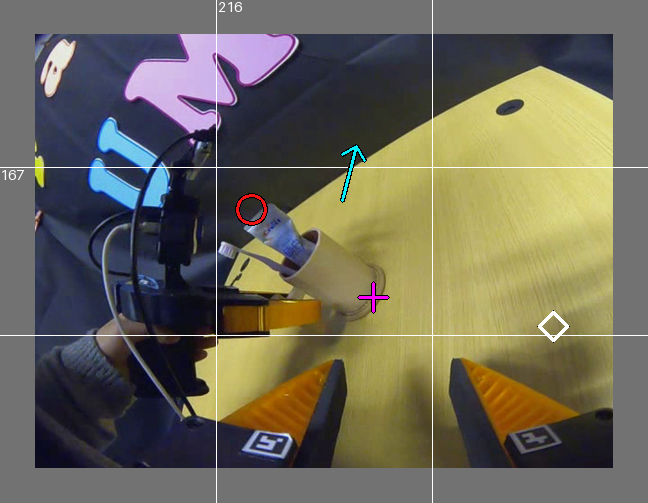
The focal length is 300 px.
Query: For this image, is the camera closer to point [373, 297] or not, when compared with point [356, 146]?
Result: yep
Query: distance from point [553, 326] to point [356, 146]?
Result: ~568 millimetres
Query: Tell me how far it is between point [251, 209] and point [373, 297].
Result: ~574 millimetres
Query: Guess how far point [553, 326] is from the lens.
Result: ~162 millimetres
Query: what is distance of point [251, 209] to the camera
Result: ~814 millimetres
